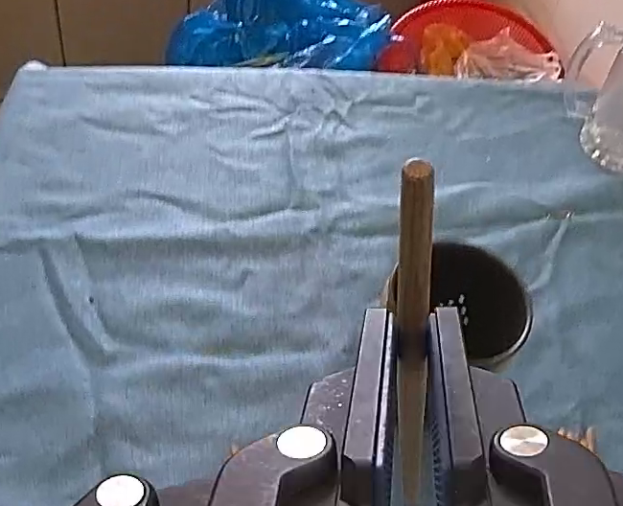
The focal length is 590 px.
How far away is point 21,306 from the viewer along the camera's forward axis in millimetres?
381

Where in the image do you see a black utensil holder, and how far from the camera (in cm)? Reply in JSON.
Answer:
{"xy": [483, 307], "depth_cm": 33.3}

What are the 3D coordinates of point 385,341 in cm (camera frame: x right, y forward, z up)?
(1.3, 10.8, -1.6)

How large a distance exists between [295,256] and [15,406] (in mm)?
229

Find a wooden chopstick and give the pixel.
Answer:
[415, 244]

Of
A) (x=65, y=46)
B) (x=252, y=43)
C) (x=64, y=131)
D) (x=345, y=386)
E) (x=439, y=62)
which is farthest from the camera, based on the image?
(x=65, y=46)

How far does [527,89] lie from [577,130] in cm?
7.7

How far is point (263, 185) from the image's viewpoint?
480 millimetres

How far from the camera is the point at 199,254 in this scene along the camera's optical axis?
1.405 feet

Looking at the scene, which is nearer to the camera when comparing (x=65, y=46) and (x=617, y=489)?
(x=617, y=489)

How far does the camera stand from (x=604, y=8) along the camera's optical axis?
81.7 cm

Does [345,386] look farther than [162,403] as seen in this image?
No

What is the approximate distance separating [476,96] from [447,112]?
0.051 meters

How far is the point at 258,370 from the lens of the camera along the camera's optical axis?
37.7 cm

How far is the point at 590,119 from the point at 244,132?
34.9 centimetres

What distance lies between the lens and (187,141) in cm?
50.2

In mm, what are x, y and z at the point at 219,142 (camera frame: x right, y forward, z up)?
(-81, 505, 94)

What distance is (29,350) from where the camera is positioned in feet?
1.188

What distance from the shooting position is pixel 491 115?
576mm
